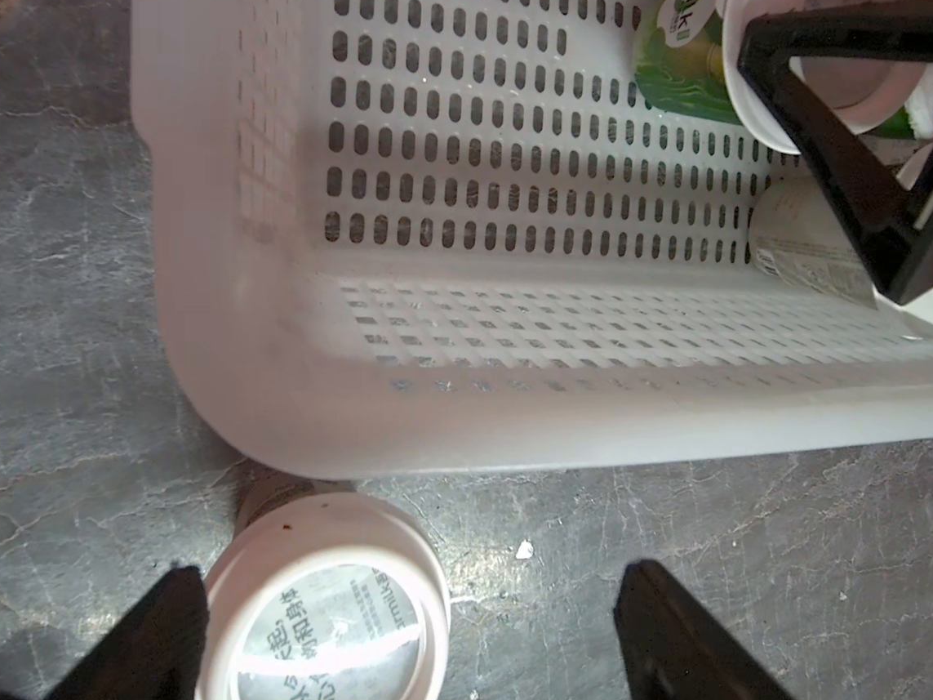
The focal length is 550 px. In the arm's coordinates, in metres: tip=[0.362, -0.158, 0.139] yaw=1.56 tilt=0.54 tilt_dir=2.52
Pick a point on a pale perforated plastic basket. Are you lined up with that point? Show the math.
Pale perforated plastic basket: pixel (459, 280)
Where the gripper would land: (307, 406)
Error right in the image ~ 0.061 m
Error up in the image ~ 0.046 m
Image right, in the arm's axes = (cos(yaw), sin(yaw)) = (cos(1.56), sin(1.56)) = (0.011, 1.000)
Image up, in the arm's axes = (-sin(yaw), cos(yaw)) = (-1.000, 0.011)
Move = error right * image right + error up * image up = 0.061 * (0.011, 1.000) + 0.046 * (-1.000, 0.011) = (-0.045, 0.062) m
New position = tip + move = (0.362, -0.158) + (-0.045, 0.062) = (0.317, -0.096) m
Length of the move = sqrt((-0.045)**2 + 0.062**2) = 0.077 m
Lined up (within 0.02 m)? 0.077 >= 0.02, so no
